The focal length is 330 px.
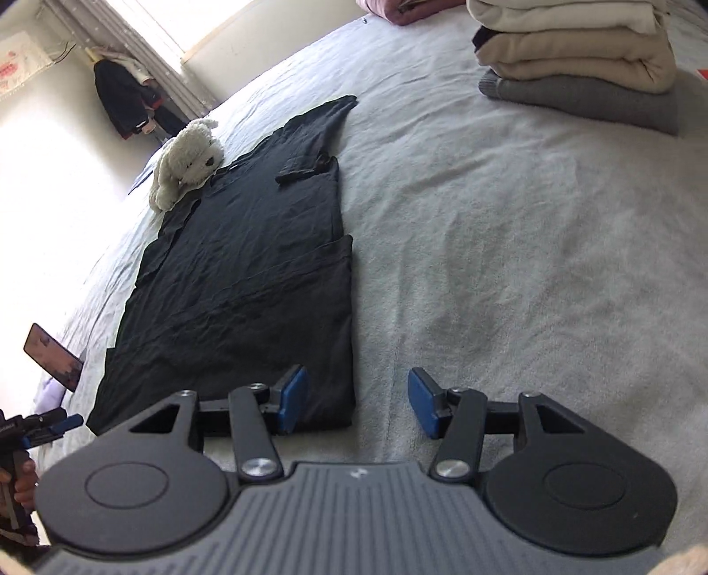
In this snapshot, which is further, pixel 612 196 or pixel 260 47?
pixel 260 47

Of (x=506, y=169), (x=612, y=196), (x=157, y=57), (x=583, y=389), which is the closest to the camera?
(x=583, y=389)

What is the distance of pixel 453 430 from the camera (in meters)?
0.07

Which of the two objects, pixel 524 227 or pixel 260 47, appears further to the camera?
pixel 260 47

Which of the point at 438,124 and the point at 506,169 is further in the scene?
the point at 438,124

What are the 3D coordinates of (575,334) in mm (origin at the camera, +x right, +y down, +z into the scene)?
(104, 19, 130)

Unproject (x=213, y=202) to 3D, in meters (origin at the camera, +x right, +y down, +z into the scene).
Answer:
(-0.230, -0.147, 0.479)

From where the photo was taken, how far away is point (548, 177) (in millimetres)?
184

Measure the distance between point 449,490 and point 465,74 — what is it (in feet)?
1.36

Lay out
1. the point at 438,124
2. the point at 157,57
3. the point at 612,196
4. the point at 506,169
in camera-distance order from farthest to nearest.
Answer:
the point at 157,57
the point at 438,124
the point at 506,169
the point at 612,196

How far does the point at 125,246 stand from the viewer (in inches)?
28.37

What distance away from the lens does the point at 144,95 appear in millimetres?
1749

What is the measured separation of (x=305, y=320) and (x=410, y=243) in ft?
0.29

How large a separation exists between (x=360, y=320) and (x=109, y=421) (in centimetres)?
36.7

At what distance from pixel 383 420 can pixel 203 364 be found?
18.2 cm

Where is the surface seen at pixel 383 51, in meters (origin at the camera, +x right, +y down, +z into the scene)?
(0.055, -0.476, 0.518)

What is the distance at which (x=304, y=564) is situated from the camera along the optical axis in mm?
34

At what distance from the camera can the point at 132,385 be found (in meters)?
0.32

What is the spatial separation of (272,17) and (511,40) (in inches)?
95.29

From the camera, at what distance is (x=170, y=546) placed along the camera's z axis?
33 millimetres

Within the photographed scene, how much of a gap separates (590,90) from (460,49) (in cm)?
27.2

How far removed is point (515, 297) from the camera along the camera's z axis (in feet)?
0.52

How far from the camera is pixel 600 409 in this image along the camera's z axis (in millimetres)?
106
